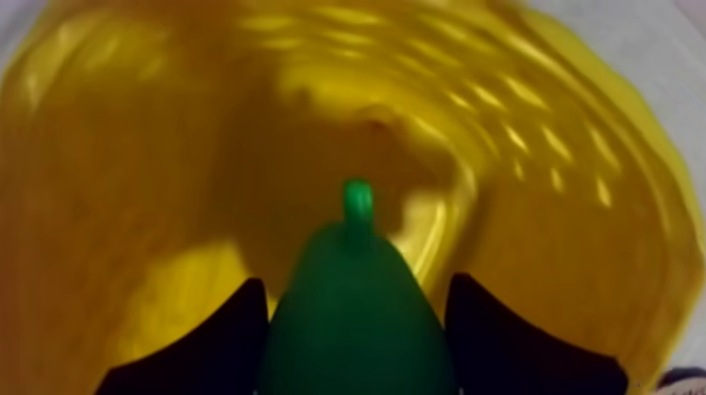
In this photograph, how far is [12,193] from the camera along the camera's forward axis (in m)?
0.081

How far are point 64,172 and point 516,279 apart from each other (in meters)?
0.170

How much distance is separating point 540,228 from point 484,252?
33mm

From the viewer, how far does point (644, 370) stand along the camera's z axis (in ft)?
0.299

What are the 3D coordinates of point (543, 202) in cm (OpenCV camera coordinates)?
(7.7, 0.0, 15.1)

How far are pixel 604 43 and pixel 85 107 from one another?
0.770 ft

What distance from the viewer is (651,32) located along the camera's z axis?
17.7cm

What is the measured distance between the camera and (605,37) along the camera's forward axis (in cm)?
17.6

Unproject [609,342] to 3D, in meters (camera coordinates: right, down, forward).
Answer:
(0.083, 0.046, 0.106)

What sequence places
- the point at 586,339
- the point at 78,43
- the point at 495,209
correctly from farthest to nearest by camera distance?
the point at 495,209, the point at 586,339, the point at 78,43

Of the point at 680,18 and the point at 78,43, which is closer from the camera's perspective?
the point at 78,43

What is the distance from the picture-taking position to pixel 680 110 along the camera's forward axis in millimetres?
188

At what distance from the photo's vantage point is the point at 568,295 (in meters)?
0.131

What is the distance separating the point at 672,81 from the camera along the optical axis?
0.184m

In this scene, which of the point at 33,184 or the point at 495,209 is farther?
the point at 495,209

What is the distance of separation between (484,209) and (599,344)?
8.1 cm

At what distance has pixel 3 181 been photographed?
77mm
